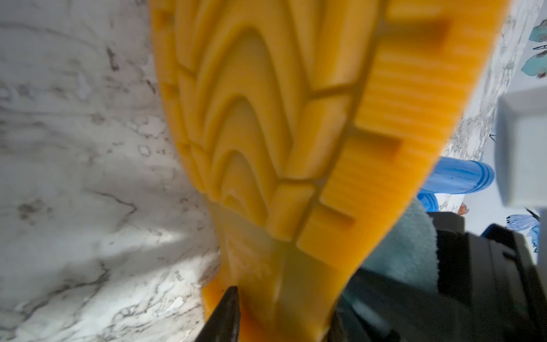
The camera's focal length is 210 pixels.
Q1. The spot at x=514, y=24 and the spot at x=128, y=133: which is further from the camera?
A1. the spot at x=514, y=24

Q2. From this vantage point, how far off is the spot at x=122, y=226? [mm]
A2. Roughly 84 mm from the viewpoint.

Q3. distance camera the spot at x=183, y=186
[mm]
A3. Estimated at 94 mm.

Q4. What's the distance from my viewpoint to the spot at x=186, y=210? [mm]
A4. Depth: 98 mm.

